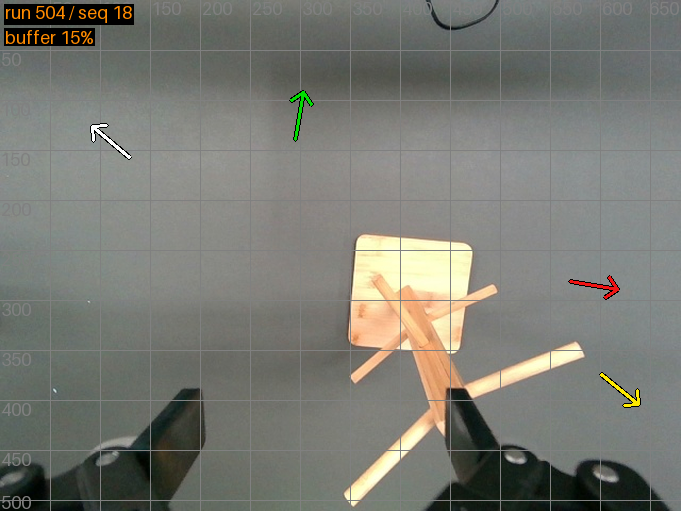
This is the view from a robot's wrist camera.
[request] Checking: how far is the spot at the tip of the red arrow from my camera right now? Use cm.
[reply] 58.9 cm
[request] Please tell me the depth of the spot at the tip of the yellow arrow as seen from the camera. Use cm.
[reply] 61.2 cm
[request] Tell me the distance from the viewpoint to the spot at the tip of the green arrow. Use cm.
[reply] 56.2 cm
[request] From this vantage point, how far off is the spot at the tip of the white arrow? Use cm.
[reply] 57.5 cm
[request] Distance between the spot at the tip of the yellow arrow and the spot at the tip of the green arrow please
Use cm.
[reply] 67.1 cm
